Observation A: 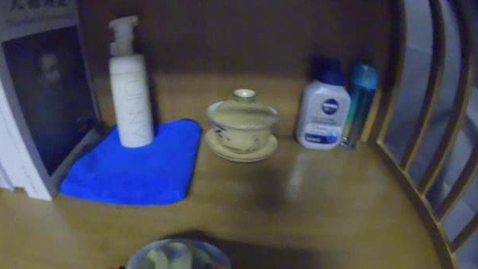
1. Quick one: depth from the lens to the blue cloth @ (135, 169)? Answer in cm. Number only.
23.6
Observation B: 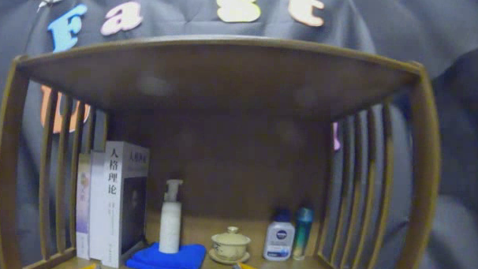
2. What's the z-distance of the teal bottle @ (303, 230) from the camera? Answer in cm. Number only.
51.9
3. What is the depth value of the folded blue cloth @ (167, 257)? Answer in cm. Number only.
40.9
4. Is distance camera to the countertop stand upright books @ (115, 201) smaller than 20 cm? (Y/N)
N
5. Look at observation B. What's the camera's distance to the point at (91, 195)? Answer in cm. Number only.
38.3
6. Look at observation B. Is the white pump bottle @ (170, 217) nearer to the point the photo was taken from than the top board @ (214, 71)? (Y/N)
N
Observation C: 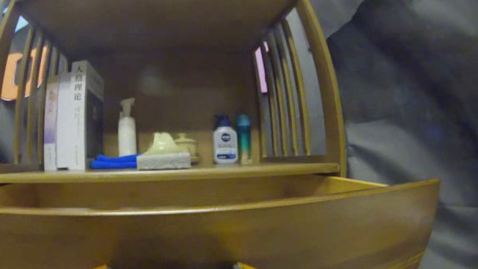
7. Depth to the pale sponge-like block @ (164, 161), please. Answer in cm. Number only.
31.6
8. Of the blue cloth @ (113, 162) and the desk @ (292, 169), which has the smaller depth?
desk
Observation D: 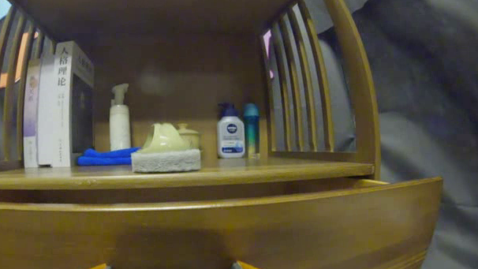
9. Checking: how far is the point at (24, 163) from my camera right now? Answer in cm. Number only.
33.3
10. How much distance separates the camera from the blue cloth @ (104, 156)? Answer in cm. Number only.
38.4
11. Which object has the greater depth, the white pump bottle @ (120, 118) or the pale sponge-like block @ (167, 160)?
white pump bottle
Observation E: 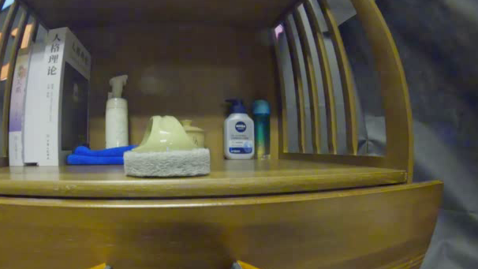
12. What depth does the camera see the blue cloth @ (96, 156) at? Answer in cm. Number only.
33.1
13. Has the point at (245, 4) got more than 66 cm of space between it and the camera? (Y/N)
N
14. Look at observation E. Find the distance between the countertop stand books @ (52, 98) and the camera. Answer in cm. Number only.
30.7
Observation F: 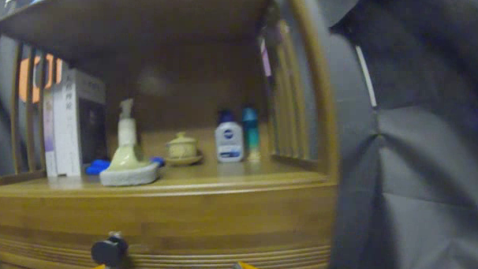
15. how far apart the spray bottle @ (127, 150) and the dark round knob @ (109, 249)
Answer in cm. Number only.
15.7
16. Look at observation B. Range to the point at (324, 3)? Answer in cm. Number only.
101.7
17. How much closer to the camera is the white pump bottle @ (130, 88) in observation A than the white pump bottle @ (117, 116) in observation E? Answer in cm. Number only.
17.1
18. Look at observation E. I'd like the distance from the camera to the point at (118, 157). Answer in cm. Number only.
33.8
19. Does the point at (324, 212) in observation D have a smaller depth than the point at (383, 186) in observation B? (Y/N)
Y
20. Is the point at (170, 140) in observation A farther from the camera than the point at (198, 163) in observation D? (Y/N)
Y
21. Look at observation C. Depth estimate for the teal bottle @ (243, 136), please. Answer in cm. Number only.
67.4
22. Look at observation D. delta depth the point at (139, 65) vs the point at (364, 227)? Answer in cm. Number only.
38.2
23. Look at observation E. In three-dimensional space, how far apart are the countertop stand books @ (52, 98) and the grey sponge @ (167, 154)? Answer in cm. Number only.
26.5
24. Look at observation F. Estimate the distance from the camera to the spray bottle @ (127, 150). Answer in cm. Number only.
32.0
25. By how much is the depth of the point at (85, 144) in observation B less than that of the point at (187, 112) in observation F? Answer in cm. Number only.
19.3
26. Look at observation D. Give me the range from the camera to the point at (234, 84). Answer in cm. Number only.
62.1
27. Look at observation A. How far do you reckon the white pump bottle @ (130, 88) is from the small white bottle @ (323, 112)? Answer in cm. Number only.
23.1
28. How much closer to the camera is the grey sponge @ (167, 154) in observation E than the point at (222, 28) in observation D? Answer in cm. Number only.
40.0
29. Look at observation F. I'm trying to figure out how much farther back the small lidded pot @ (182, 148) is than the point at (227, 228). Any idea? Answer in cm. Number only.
27.8
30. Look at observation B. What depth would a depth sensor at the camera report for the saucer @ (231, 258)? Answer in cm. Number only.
45.1
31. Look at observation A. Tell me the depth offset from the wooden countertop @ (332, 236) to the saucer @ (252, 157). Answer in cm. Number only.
8.4
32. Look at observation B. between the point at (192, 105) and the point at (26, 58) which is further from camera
point at (192, 105)
